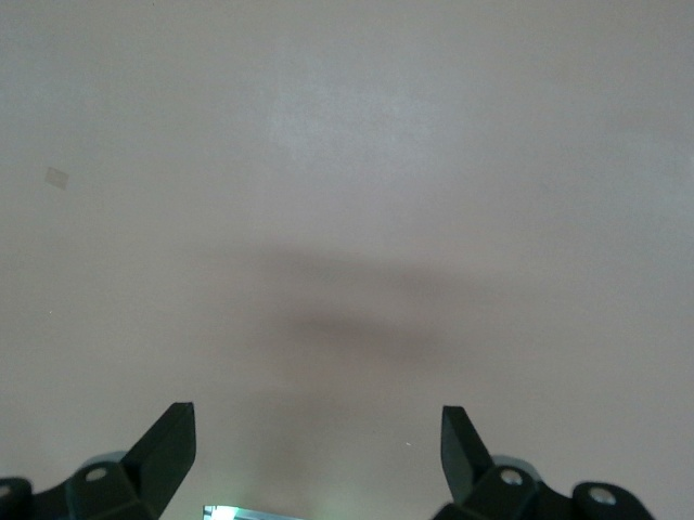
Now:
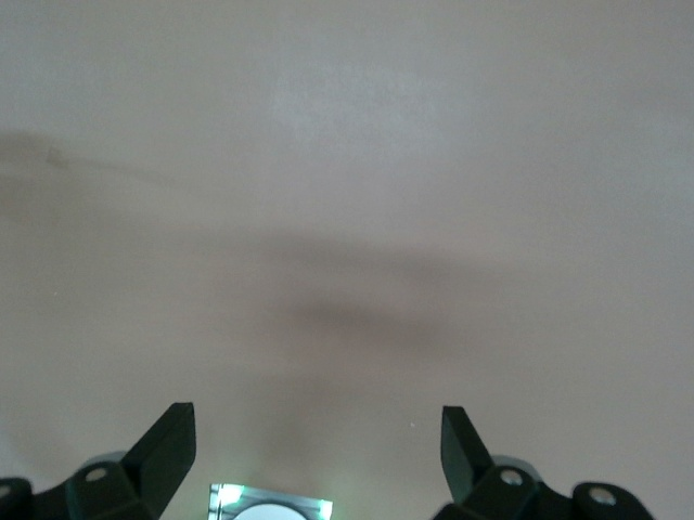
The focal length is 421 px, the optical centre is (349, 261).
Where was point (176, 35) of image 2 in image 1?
[175, 59]
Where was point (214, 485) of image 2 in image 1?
[207, 507]
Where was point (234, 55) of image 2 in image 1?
[232, 79]
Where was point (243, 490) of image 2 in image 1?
[237, 511]
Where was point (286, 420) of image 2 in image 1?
[281, 440]
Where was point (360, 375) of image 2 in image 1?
[356, 393]
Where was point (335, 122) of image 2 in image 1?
[331, 144]
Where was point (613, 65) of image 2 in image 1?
[600, 90]
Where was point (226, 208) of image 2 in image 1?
[222, 227]
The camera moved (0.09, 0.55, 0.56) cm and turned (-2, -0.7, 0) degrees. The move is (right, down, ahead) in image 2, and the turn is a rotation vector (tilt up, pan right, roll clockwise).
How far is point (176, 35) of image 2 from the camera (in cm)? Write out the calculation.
Match in image 1: (175, 59)
Lens distortion: small
With the camera's turn undone = (175, 59) rotated by (2, 0.7, 0) degrees = (178, 42)
Shift in y = 42 - 35 = 7 px, too small to triangulate
Depth by eye ≈ 51.7 cm
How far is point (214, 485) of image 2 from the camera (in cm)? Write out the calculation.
Match in image 1: (207, 507)
Lens distortion: small
With the camera's turn undone = (207, 507) rotated by (2, 0.7, 0) degrees = (215, 487)
Shift in y = 487 - 485 = 2 px, too small to triangulate
Depth by eye ≈ 67.1 cm
